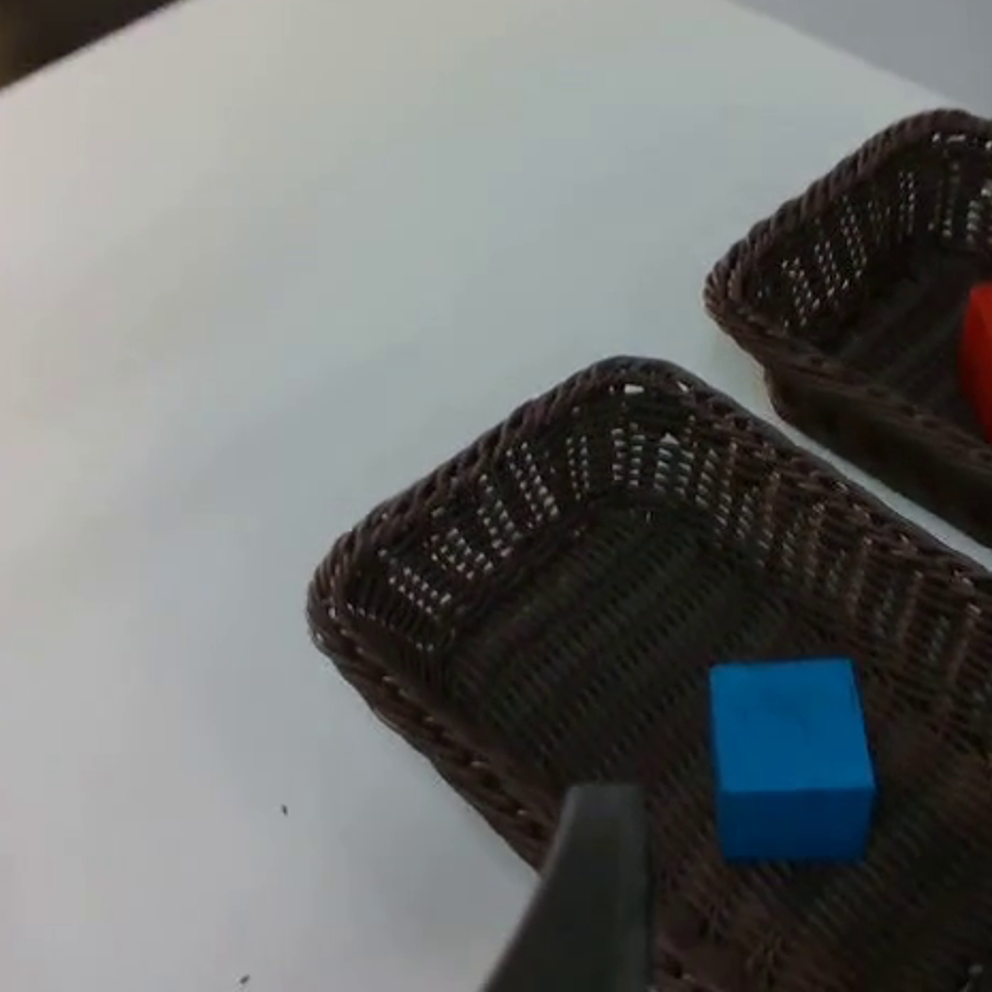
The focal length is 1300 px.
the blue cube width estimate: 5 centimetres
